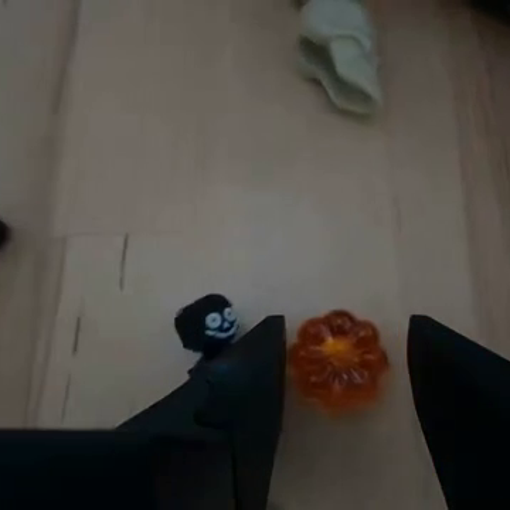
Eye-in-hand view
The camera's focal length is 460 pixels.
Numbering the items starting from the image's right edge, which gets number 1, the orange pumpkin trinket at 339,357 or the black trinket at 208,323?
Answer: the orange pumpkin trinket
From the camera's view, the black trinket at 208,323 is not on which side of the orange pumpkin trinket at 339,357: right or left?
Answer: right
